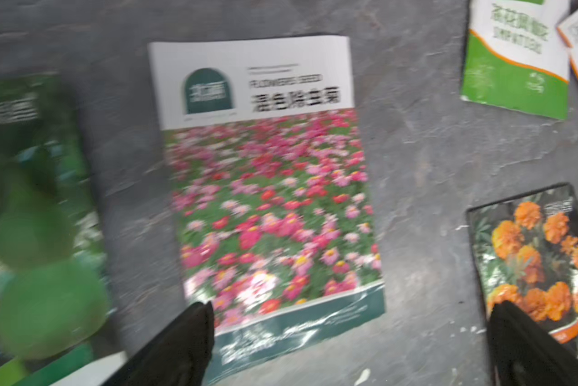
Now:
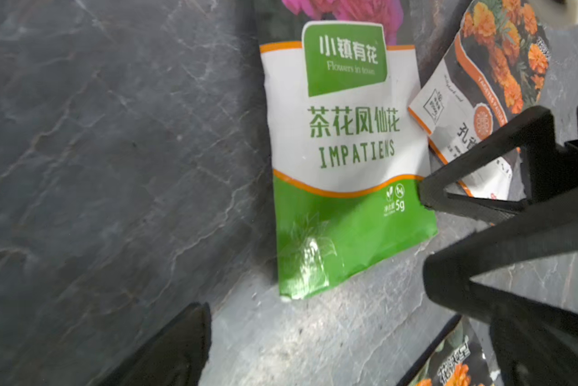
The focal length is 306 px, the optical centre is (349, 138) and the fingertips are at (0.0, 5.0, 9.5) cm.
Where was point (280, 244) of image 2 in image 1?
[466, 66]
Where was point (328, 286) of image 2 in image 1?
[486, 105]
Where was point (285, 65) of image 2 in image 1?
out of view
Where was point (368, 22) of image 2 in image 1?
out of view
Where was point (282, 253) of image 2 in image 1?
[466, 72]
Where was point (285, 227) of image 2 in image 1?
[470, 58]
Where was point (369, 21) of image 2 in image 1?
out of view
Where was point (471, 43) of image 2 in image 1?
out of view
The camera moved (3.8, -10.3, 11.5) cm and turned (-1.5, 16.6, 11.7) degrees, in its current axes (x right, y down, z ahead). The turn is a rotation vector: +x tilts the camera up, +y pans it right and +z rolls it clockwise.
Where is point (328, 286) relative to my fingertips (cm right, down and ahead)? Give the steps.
Same point in image 1: (486, 105)
Lens distortion: small
Corrected for the turn = (486, 105) rotated by (1.5, -16.6, -11.7) degrees = (381, 83)
Shift in y = 83 - 286 = -203 px
Pixels from centre = 83 - 138 = -55 px
Depth = (focal length * move down - pixels from centre * move ahead) / shift = (306 * (-10.3) - (-55) * 11.5) / (-203) = (-3151.8 - (-632.5)) / (-203) = -2519.3 / (-203) = 12.4 cm
Right of the camera: about -0.9 cm
Down from the camera: about 5.6 cm
From the fingertips = (right, down, depth) - fingertips = (-0.9, 5.6, 12.4) - (0.0, 5.0, 9.5) = (-0.9, 0.6, 2.9) cm
Between the fingers? no
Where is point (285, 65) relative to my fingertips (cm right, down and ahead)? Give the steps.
Same point in image 1: out of view, so can't triangulate
Depth by eye: about 12.4 cm
Right of the camera: about -2.6 cm
Down from the camera: about -2.8 cm
From the fingertips = (right, down, depth) - fingertips = (-2.6, -2.8, 12.4) - (0.0, 5.0, 9.5) = (-2.6, -7.8, 2.9) cm
Between the fingers? no
